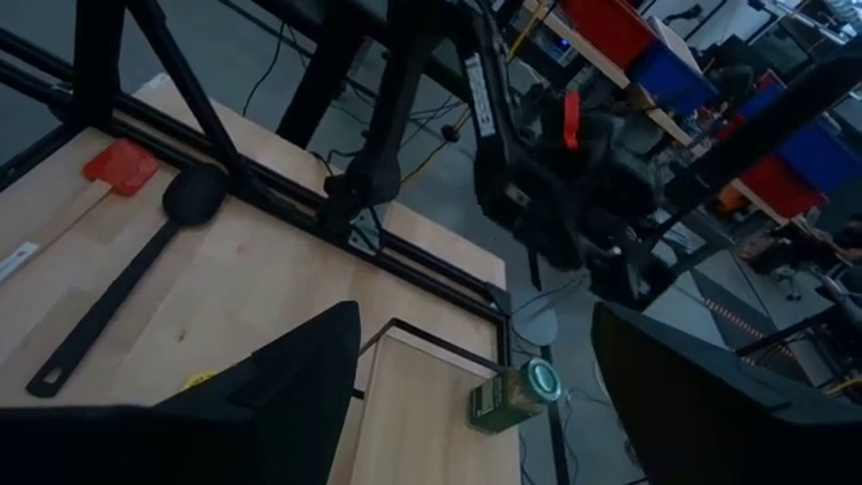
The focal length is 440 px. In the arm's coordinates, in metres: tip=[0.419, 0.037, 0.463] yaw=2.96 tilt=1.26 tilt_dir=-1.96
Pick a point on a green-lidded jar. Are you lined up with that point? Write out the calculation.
Green-lidded jar: pixel (516, 395)
Going straight down, the gripper lands: below the image
Offset right in the image ≈ 0.231 m
Offset up in the image ≈ 0.155 m
Image right, in the arm's axes = (cos(yaw), sin(yaw)) = (cos(2.96), sin(2.96)) = (-0.984, 0.181)
Image up, in the arm's axes = (-sin(yaw), cos(yaw)) = (-0.181, -0.984)
Move = offset right × image right + offset up × image up = 0.231 × (-0.984, 0.181) + 0.155 × (-0.181, -0.984) = (-0.255, -0.111) m
New position = tip + move = (0.419, 0.037) + (-0.255, -0.111) = (0.164, -0.074) m
Distance to move = √((-0.255)² + (-0.111)²) = 0.278 m
Lined up (within 0.02 m)? 0.278 ≥ 0.02, so no
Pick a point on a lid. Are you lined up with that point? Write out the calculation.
Lid: pixel (543, 379)
Going straight down, the gripper lands: below the image
Offset right in the image ≈ 0.245 m
Offset up in the image ≈ 0.165 m
Image right, in the arm's axes = (cos(yaw), sin(yaw)) = (cos(2.96), sin(2.96)) = (-0.984, 0.181)
Image up, in the arm's axes = (-sin(yaw), cos(yaw)) = (-0.181, -0.984)
Move = offset right × image right + offset up × image up = 0.245 × (-0.984, 0.181) + 0.165 × (-0.181, -0.984) = (-0.271, -0.118) m
New position = tip + move = (0.419, 0.037) + (-0.271, -0.118) = (0.148, -0.081) m
Distance to move = √((-0.271)² + (-0.118)²) = 0.296 m
Lined up (within 0.02 m)? 0.296 ≥ 0.02, so no
